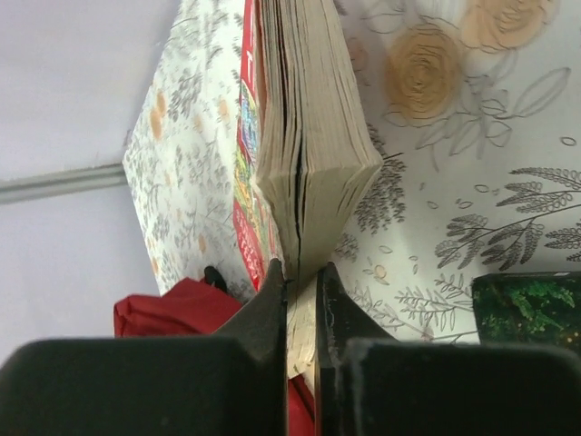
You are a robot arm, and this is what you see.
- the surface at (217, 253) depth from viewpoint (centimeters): 40.3
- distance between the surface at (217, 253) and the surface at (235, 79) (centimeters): 17.9
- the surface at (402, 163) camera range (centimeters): 18.3
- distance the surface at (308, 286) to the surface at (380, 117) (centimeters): 10.8
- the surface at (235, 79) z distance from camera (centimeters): 29.6
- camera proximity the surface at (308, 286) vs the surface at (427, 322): surface at (308, 286)
